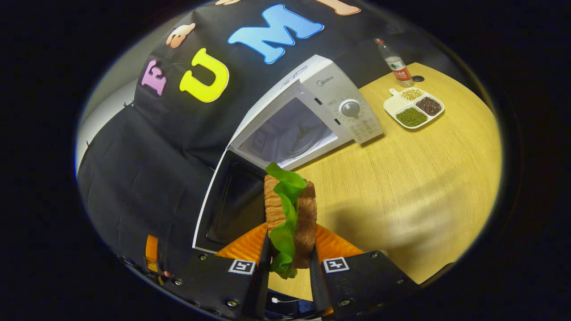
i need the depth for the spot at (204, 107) 63.8 centimeters from the camera.
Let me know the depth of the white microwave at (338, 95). I'd say 21.9 centimeters.
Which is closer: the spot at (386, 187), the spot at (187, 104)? The spot at (386, 187) is closer to the camera.
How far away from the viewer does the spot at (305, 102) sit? It's about 26.0 centimeters away.
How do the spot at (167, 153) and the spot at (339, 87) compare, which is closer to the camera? The closer one is the spot at (339, 87).
